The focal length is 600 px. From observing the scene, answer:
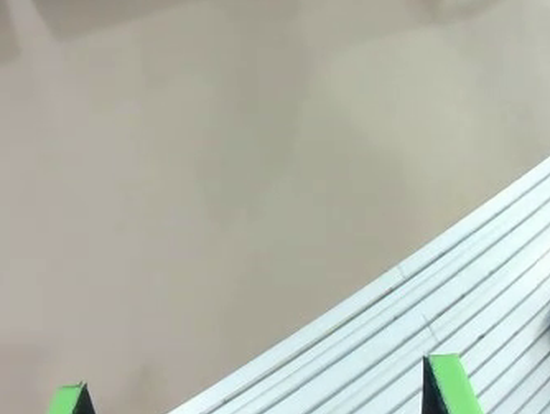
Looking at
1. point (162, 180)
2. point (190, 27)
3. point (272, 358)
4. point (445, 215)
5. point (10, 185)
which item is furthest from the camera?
point (272, 358)

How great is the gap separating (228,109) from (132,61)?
9.1cm

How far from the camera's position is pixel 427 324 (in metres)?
0.702

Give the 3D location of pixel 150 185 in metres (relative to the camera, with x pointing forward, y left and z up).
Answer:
(0.467, 0.098, 0.017)

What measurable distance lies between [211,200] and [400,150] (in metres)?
0.199

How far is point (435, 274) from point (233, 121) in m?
0.354

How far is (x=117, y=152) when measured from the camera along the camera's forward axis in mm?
462

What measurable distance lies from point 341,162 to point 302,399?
0.862 ft

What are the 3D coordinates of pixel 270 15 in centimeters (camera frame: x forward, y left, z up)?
(54.5, 0.3, 18.0)

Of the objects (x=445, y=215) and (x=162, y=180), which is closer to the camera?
(x=162, y=180)

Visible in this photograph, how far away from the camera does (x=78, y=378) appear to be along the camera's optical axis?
41.3cm

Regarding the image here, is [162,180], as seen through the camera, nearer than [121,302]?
No

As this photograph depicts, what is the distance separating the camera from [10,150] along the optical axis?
1.406 feet

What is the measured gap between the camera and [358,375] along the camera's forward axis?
2.143ft

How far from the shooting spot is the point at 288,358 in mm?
626

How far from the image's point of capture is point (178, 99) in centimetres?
49.1

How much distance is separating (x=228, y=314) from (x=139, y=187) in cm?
12.3

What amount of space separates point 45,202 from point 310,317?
0.770ft

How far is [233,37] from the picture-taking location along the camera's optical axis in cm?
52.5

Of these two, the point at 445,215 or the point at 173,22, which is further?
the point at 445,215

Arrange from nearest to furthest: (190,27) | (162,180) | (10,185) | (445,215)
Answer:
(10,185) < (162,180) < (190,27) < (445,215)

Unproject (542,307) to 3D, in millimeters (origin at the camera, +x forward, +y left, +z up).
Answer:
(781, -379, -140)

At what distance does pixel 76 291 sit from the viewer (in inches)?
16.80
